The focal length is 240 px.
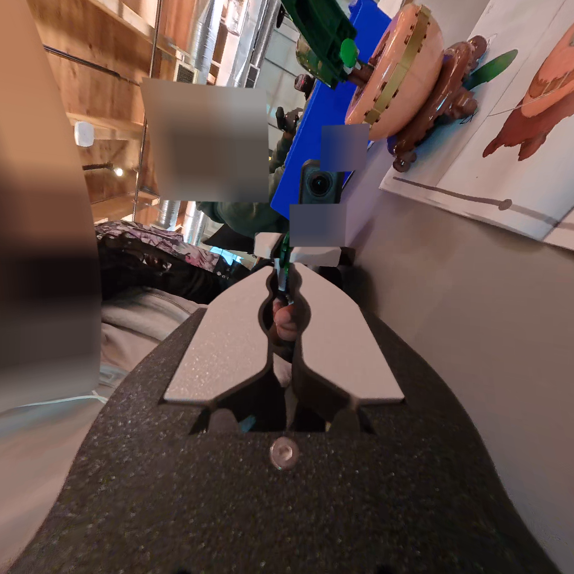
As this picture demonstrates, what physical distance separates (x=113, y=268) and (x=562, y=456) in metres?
0.382

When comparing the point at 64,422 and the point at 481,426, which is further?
the point at 64,422

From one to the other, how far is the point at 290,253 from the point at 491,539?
121 mm

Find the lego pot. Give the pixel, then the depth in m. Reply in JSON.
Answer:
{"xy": [400, 80], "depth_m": 0.161}

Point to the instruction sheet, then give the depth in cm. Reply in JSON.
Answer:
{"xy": [484, 174], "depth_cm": 13.2}

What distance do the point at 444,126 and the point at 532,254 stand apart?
0.154 m

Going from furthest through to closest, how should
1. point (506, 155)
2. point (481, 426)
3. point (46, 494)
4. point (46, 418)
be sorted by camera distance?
point (46, 418) > point (46, 494) > point (506, 155) > point (481, 426)

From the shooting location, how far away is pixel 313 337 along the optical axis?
0.267 feet

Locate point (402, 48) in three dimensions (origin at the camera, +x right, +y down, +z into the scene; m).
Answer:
(0.074, -0.152, 0.154)

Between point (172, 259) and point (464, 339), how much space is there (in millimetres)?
968

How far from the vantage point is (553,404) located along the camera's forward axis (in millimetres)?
76

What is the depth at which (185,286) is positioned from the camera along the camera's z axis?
98.6 cm

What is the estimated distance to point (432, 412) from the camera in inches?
2.38

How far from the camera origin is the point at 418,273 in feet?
0.517

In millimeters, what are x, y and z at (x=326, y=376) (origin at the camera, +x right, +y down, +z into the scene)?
(11, 26, 69)

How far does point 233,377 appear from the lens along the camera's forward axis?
0.225 ft

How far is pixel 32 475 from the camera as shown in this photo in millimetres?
158

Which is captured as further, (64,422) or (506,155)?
(64,422)

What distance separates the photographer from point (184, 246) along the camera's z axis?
3.713 ft
